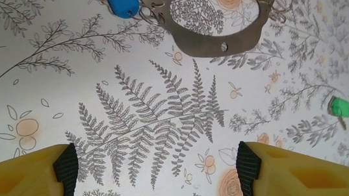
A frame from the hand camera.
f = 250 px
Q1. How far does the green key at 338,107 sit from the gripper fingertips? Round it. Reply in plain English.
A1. Around 34 cm to the green key at 338,107.

